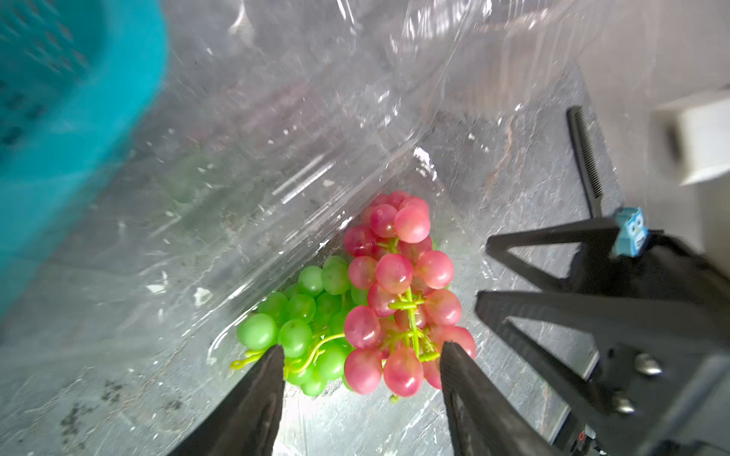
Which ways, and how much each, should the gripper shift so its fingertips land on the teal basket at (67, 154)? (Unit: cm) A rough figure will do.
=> left by 8, up by 7 and forward by 0
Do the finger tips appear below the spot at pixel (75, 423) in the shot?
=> no
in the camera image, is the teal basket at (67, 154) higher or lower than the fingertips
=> higher
